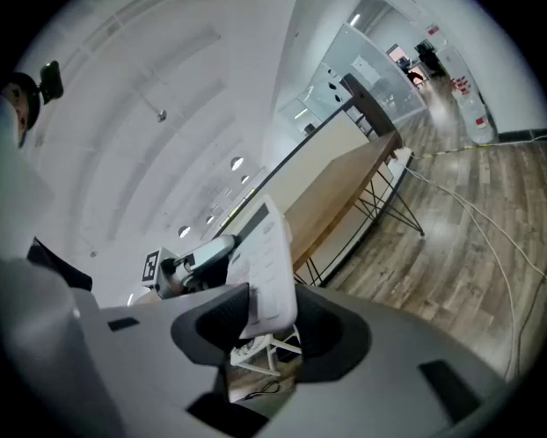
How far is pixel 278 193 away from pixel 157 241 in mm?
5293

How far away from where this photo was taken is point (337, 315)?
0.06 meters

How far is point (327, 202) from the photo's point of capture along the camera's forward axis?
21.50 inches

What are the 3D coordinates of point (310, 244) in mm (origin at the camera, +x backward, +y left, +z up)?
(-411, -119, -83)

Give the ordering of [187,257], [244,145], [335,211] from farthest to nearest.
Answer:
1. [244,145]
2. [335,211]
3. [187,257]

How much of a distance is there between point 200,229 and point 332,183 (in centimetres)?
637.8

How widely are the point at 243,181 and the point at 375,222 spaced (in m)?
5.54

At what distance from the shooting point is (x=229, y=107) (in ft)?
10.46

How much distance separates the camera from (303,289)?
89mm

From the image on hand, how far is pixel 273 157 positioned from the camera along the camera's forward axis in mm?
5066

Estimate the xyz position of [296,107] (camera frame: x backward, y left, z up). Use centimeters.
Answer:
(-346.9, -74.7, 355.4)

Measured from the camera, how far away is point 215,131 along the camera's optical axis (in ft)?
11.60

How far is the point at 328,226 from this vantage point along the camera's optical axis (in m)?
0.42

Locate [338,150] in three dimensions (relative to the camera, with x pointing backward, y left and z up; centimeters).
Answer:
(-100.6, -55.8, 58.8)

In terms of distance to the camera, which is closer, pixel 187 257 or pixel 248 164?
pixel 187 257

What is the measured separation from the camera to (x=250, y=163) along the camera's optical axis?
5.41 metres

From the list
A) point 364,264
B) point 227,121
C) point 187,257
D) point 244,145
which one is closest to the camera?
point 187,257

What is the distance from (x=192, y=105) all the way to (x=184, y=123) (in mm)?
517

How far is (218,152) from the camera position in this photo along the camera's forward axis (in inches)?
166.38

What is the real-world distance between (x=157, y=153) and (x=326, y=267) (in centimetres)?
433.5

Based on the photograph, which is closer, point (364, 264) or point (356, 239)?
point (364, 264)

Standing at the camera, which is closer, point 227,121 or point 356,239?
point 356,239

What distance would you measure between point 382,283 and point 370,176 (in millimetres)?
774
